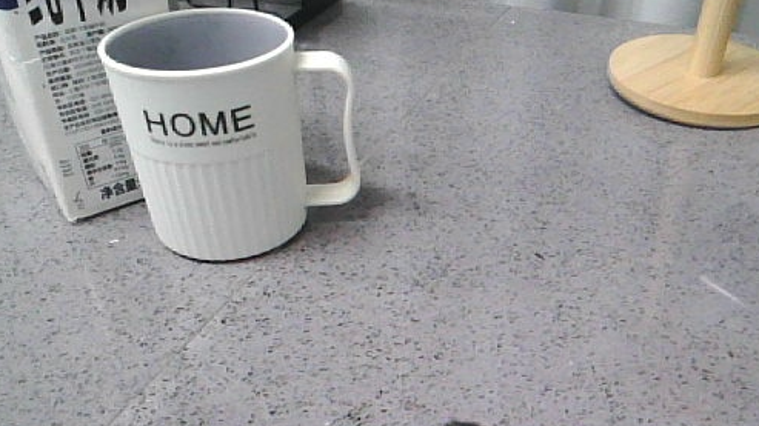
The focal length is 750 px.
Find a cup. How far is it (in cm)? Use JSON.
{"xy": [200, 79], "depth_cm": 29.7}
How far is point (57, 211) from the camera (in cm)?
39.8
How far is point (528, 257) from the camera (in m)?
0.364
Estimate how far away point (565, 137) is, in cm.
46.6
